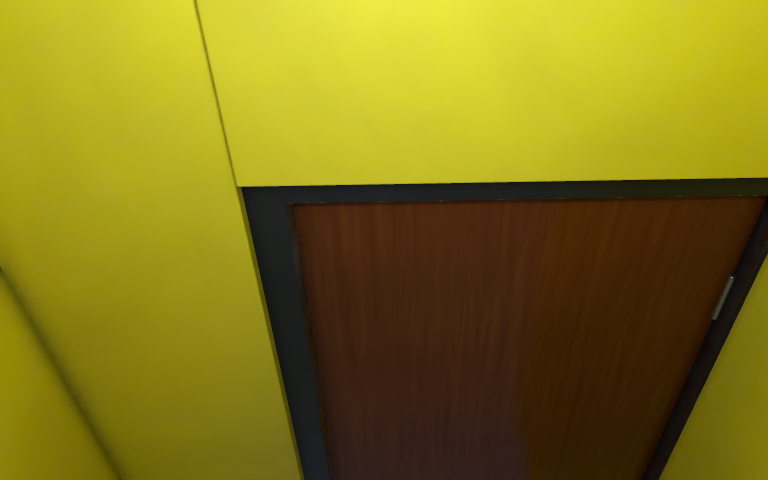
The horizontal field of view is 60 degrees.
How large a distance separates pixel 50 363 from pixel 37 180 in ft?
1.159

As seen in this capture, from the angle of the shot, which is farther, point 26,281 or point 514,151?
point 26,281

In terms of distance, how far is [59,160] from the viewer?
772 mm

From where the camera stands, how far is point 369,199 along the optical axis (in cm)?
83.0

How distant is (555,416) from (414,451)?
0.276 metres

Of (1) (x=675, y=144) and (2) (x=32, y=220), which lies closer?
(1) (x=675, y=144)

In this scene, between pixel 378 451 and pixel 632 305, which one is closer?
pixel 632 305

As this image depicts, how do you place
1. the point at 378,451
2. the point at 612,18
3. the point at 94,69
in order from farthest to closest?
the point at 378,451, the point at 94,69, the point at 612,18

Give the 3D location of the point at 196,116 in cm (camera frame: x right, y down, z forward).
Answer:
(-20.5, -13.5, 73.0)

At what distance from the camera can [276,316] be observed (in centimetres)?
97.7

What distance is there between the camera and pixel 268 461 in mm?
1209

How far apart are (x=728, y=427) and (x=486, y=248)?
0.463 metres

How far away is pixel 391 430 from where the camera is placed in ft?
4.028

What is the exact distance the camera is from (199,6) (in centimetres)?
64.8

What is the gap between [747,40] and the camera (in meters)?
0.665

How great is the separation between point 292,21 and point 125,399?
2.358 feet

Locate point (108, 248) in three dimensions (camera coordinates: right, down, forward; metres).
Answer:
(-0.355, 0.011, 0.863)

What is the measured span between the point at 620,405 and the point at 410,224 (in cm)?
55.8

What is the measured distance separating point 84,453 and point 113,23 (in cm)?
76.6

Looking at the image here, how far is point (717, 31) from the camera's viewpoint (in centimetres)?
65.9

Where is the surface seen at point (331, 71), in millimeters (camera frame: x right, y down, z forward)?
(-54, -174, 693)

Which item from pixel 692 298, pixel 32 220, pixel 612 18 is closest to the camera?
pixel 612 18

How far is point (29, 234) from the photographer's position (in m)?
0.848
